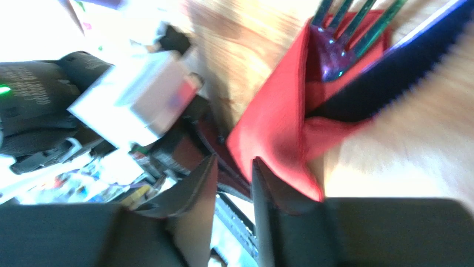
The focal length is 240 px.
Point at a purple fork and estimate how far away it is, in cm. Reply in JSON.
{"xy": [333, 52], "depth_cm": 9.4}
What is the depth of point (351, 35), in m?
0.085
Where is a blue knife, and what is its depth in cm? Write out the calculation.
Location: (389, 72)
Edges: (386, 53), (411, 86)
Apparent size = √((411 − 386)² + (86 − 53)²) = 41 px
True size ≈ 1.4 cm
Depth = focal length × true size / apparent size = 240 × 1.4 / 41 = 8.2 cm
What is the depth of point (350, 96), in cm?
10.0
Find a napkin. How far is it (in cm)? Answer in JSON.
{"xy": [278, 122], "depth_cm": 13.1}
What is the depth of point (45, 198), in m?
0.880
